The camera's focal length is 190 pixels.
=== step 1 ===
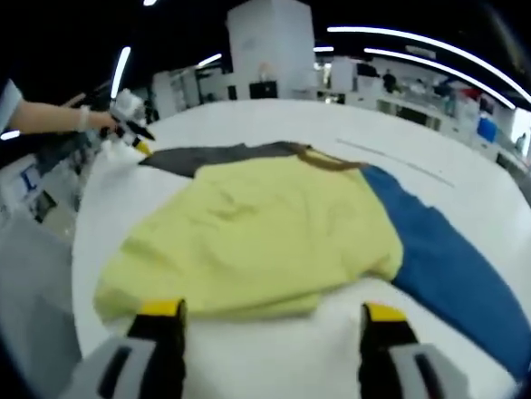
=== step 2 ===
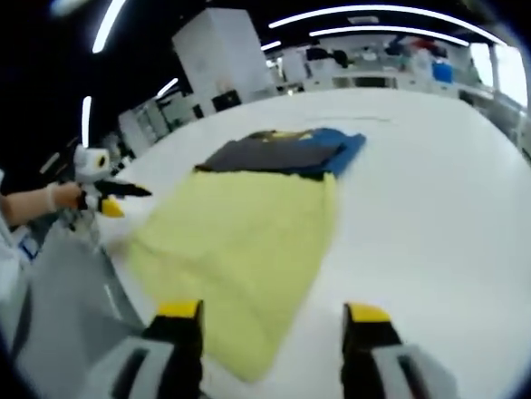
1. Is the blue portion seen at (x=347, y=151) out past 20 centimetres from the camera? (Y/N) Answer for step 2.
Y
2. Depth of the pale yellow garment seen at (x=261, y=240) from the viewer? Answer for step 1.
18.2 centimetres
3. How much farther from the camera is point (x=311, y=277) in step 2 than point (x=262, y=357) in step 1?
5.3 centimetres
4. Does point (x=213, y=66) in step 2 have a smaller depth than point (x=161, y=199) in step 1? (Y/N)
N
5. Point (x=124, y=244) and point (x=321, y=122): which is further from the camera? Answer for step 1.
Point (x=321, y=122)
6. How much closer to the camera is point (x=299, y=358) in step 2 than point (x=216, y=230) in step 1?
9.2 centimetres
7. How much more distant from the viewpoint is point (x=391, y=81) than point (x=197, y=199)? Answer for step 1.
351.7 centimetres
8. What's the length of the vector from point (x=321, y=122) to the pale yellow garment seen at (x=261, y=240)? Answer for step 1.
50.8 centimetres
